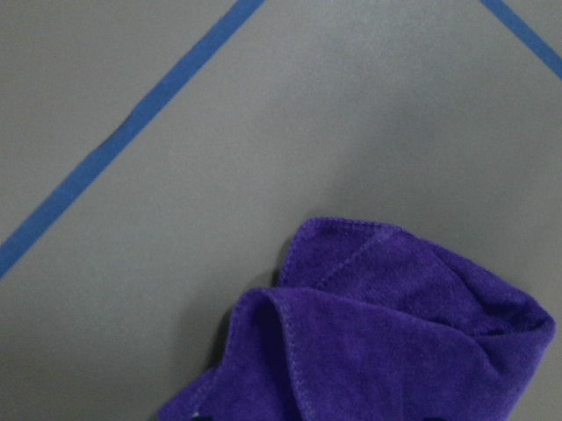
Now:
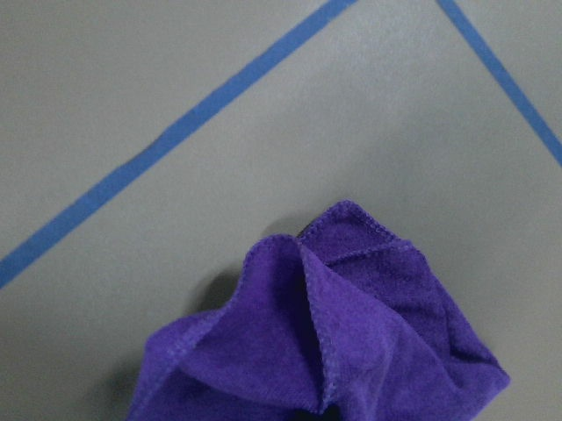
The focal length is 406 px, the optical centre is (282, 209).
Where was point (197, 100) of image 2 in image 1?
[164, 71]
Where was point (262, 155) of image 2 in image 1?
[242, 120]
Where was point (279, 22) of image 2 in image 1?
out of view
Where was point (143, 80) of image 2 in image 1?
[105, 57]
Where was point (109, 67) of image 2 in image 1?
[67, 48]
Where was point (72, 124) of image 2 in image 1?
[37, 114]
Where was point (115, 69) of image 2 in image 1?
[74, 50]
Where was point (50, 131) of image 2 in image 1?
[16, 124]
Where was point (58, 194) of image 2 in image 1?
[33, 188]
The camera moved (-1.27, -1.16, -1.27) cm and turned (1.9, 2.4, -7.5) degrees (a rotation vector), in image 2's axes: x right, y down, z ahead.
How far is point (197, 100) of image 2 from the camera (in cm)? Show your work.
Same point in image 1: (164, 71)
Lens distortion: small
With the camera's turn undone = (164, 71) rotated by (-1.9, -2.4, 7.5) degrees = (165, 69)
Shift in x = 165 - 197 = -32 px
Pixels from centre = 165 - 282 = -117 px
Depth = (focal length · move right - pixels from centre · move ahead) / shift = (406 · (-1.27) - (-117) · (-1.27)) / (-32) = (-515.62 - 148.59) / (-32) = -664.21 / (-32) = 20.8 cm
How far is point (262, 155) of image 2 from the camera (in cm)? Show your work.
Same point in image 1: (242, 120)
Lens distortion: small
With the camera's turn undone = (242, 120) rotated by (-1.9, -2.4, 7.5) degrees = (236, 128)
Shift in y = 128 - 155 = -27 px
Pixels from centre = 128 - 209 = -81 px
Depth = (focal length · move down - pixels from centre · move ahead) / shift = (406 · (-1.16) - (-81) · (-1.27)) / (-27) = (-470.96 - 102.87) / (-27) = -573.83 / (-27) = 21.3 cm
